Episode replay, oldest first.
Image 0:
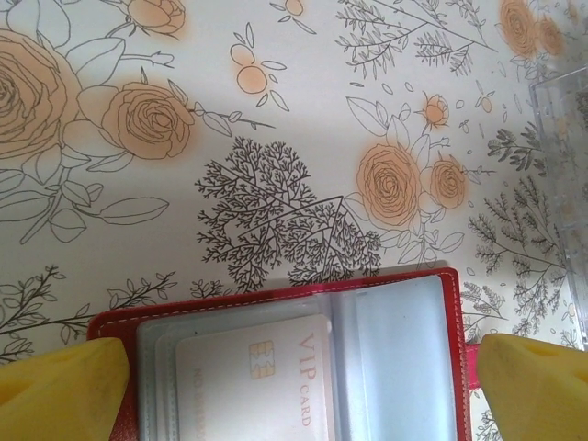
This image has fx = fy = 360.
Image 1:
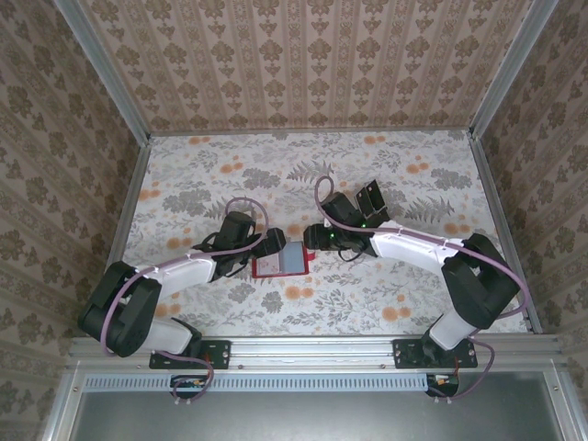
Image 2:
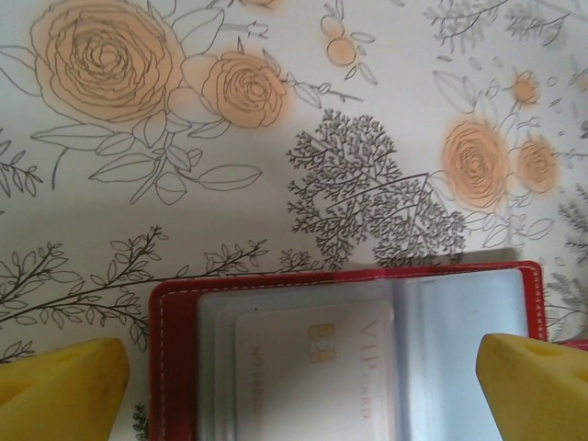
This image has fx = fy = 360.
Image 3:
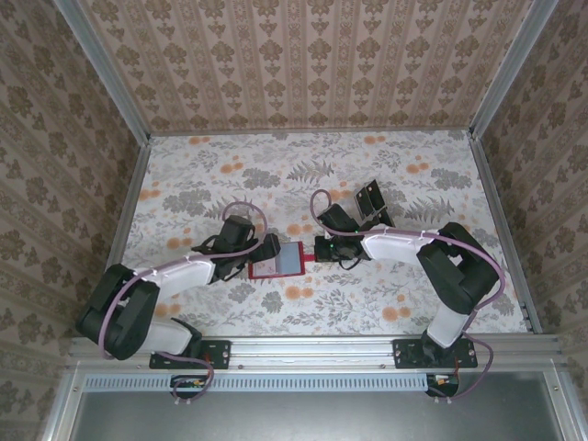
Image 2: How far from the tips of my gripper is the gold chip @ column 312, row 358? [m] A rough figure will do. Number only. 0.02
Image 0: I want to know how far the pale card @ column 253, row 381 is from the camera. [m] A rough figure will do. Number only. 0.12
